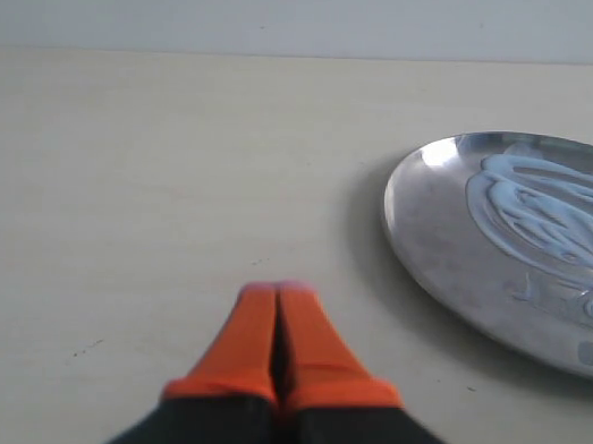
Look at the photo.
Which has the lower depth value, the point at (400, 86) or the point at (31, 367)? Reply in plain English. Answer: Comparing the point at (400, 86) with the point at (31, 367), the nearer to the camera is the point at (31, 367).
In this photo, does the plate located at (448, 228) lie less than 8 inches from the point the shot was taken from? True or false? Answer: false
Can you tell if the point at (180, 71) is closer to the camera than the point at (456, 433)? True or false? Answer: false
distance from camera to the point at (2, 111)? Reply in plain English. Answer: The point at (2, 111) lies at roughly 19.1 inches from the camera.
